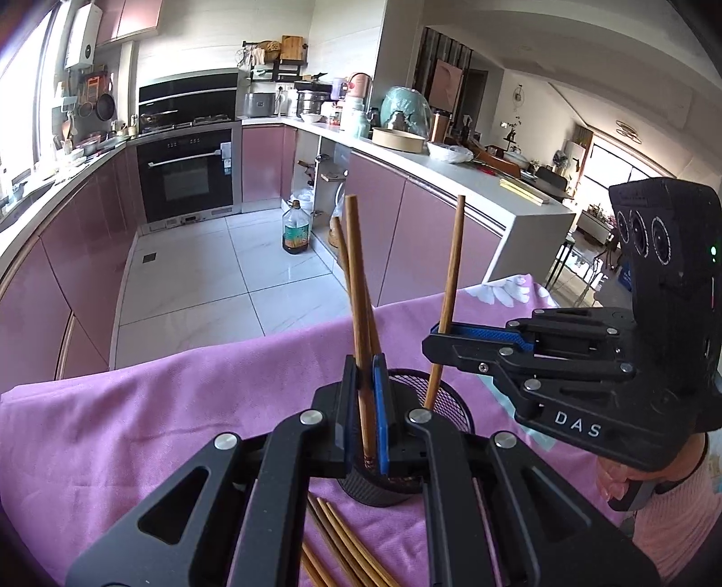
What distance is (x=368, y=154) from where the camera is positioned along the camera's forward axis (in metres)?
1.045

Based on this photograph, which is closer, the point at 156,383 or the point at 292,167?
the point at 156,383

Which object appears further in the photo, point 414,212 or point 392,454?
point 414,212

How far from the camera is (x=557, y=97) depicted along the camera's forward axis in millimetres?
3388

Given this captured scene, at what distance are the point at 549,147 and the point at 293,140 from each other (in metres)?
5.363

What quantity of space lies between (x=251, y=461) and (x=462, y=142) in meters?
2.690

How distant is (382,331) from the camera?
34.3 centimetres

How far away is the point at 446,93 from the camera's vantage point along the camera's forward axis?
284.1 centimetres

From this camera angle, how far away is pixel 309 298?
145.6 cm

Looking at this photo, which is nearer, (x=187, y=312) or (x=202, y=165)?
(x=187, y=312)

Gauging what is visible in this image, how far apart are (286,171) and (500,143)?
373.6 cm

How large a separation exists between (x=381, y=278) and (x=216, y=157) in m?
1.583

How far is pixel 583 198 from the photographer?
4.179m

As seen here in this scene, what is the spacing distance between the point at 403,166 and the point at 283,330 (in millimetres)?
886

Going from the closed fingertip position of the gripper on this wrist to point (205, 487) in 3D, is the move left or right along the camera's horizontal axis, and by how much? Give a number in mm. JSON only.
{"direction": "left", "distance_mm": 38}

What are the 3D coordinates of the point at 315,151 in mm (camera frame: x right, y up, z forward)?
(-292, 861, 1534)

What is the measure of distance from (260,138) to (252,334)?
1.498 metres

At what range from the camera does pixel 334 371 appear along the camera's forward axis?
0.949 ft

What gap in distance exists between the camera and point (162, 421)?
19.6 centimetres

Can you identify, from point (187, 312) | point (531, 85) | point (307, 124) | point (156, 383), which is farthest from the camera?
point (531, 85)

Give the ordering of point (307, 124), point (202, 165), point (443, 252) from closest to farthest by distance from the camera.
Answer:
point (443, 252) → point (307, 124) → point (202, 165)

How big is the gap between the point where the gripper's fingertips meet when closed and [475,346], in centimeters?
6.3

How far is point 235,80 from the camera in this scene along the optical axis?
64.94 inches

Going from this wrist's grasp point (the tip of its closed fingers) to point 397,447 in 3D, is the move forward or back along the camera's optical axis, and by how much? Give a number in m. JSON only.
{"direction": "back", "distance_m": 0.059}

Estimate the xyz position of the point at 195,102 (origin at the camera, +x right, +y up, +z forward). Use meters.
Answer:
(-1.371, 1.543, 1.554)

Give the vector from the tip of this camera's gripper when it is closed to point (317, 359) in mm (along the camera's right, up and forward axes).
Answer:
(-49, -39, 163)

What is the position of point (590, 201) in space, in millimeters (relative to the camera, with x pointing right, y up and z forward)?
(4622, 1842, 4021)
